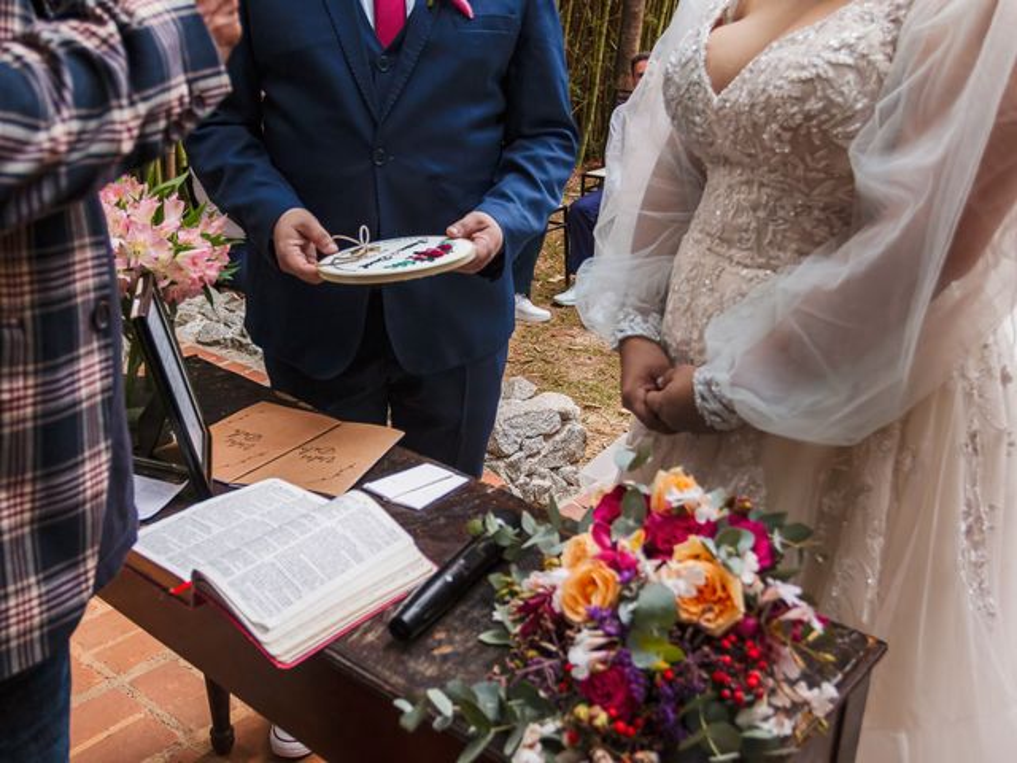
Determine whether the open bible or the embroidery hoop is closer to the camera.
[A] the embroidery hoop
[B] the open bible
B
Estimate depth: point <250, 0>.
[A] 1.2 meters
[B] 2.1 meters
B
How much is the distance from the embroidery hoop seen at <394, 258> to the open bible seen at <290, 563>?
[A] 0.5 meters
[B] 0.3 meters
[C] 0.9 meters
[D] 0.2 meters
A
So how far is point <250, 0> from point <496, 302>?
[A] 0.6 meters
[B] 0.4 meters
A
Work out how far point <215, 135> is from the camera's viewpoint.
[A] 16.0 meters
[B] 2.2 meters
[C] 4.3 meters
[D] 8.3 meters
B
